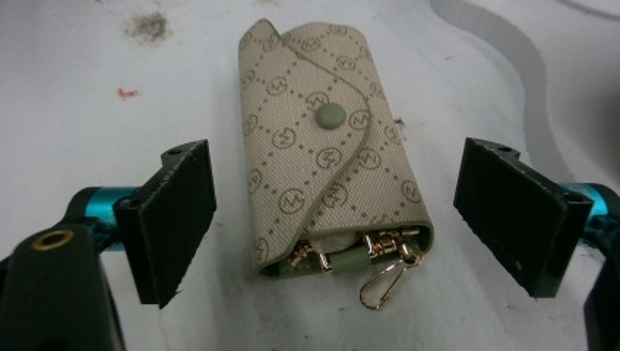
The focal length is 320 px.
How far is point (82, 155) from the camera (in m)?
0.143
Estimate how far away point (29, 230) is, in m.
0.123
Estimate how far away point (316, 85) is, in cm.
11.6
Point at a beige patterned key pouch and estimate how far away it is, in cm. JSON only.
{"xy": [341, 220], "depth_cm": 9.6}
